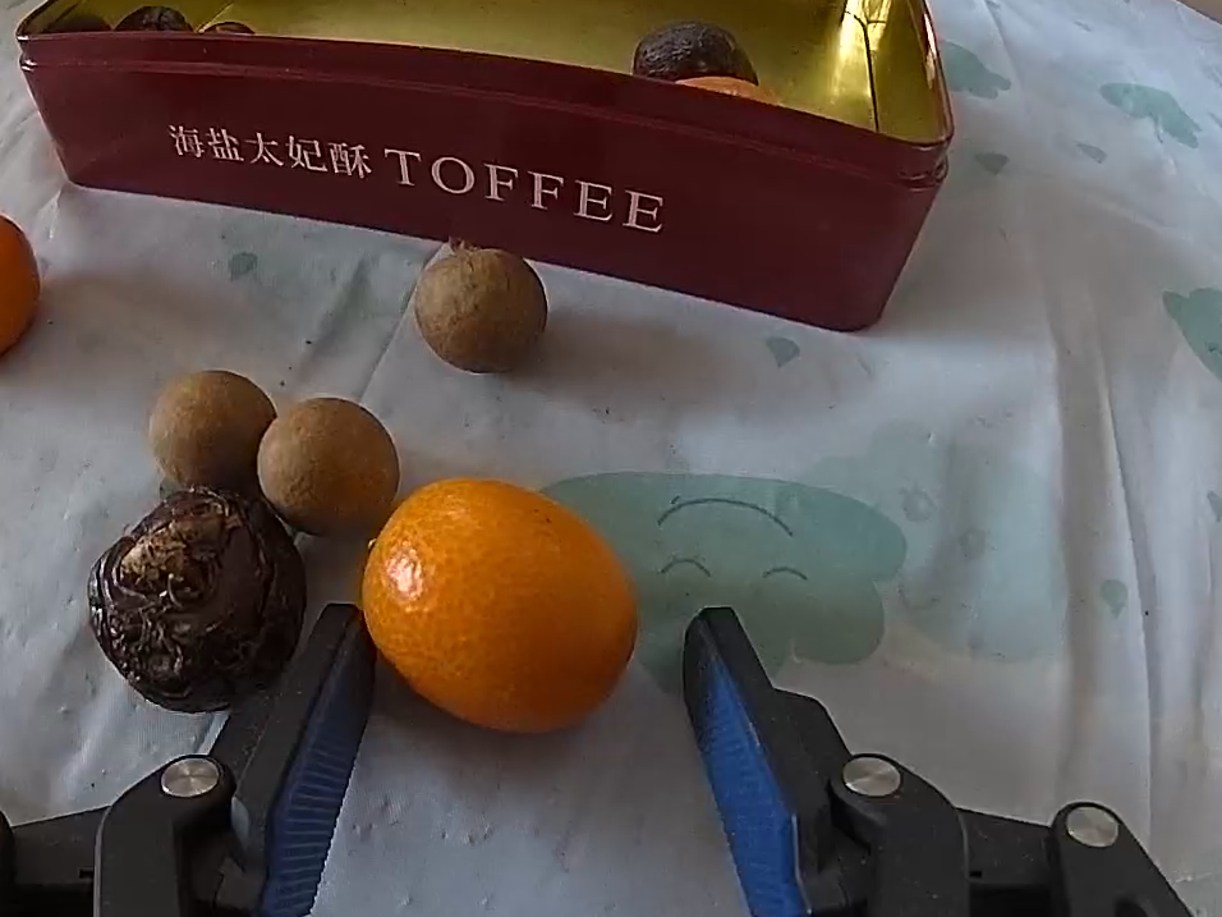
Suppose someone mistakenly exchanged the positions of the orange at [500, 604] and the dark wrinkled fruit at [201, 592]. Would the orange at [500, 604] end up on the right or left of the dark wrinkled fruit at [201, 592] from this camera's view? Left.
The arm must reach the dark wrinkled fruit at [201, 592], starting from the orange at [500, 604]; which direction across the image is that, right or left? Left.
